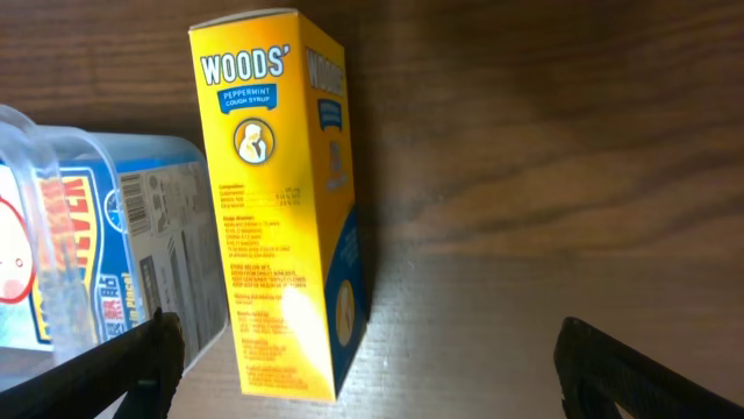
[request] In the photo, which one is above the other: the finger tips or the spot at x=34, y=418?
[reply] the finger tips
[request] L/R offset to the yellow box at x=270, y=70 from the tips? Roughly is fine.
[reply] 0.03 m to the left
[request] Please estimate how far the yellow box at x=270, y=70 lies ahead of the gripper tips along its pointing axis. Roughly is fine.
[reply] about 0.06 m
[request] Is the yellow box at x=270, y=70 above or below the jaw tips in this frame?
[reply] above
